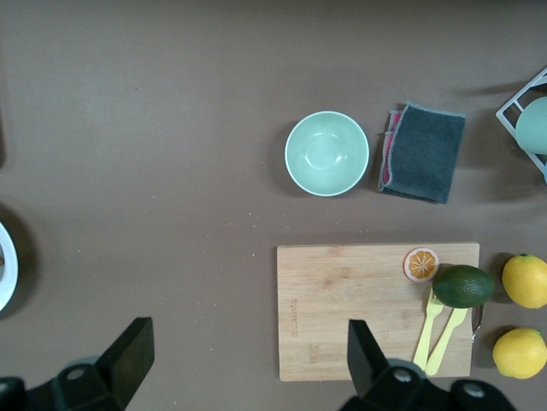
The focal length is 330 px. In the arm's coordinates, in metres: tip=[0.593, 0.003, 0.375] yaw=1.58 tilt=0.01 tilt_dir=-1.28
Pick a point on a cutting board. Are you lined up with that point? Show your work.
Cutting board: pixel (329, 284)
Spot straight below the gripper: (268, 216)
Offset right in the image ≈ 0.098 m
Offset up in the image ≈ -0.111 m
Image right, in the arm's axes = (cos(yaw), sin(yaw)) = (cos(1.58), sin(1.58)) = (-0.009, 1.000)
Image up, in the arm's axes = (-sin(yaw), cos(yaw)) = (-1.000, -0.009)
Move = offset right * image right + offset up * image up = 0.098 * (-0.009, 1.000) + (-0.111) * (-1.000, -0.009) = (0.110, 0.099) m
Target = tip + move = (0.593, 0.003) + (0.110, 0.099) = (0.703, 0.102) m
Length of the move = sqrt(0.110^2 + 0.099^2) = 0.148 m
Lined up (within 0.02 m)? 0.148 >= 0.02, so no
